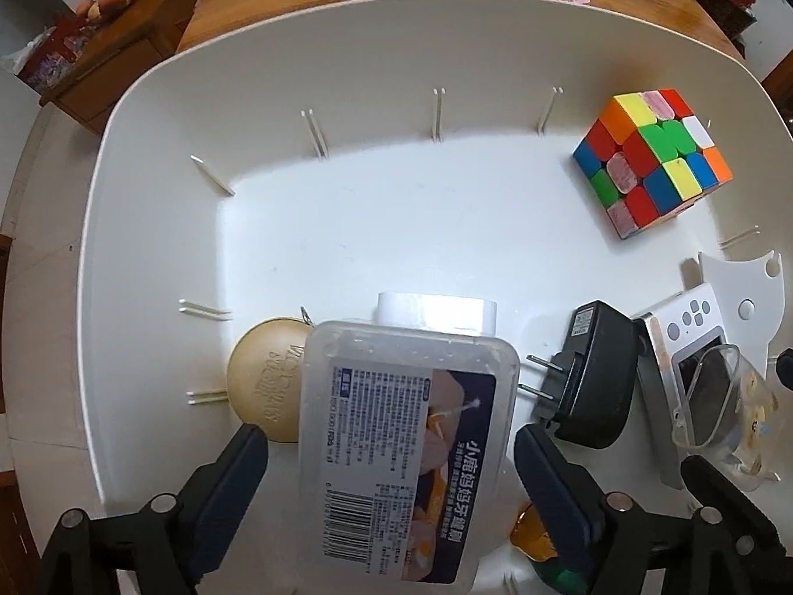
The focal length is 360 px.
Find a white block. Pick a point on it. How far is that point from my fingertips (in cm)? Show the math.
Where the fingertips would meet: at (387, 426), depth ≈ 13.1 cm
White block: at (439, 314), depth ≈ 12.7 cm
Ahead = object depth − fingertip depth = 12.7 − 13.1 = -0.4 cm
Right of the fingertips ≈ 1.9 cm
Down from the fingertips ≈ -4.2 cm
Distance = √(ahead² + right² + down²) = √((-0.4)² + 1.9² + (-4.2)²) = 4.6 cm
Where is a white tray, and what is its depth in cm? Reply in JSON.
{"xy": [329, 89], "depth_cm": 12.1}
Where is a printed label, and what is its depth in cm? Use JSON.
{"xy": [404, 456], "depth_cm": 8.9}
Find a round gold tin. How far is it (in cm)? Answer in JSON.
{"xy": [265, 381], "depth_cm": 13.7}
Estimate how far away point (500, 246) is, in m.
0.154
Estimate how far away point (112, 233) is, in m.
0.088
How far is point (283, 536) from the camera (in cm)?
14.6
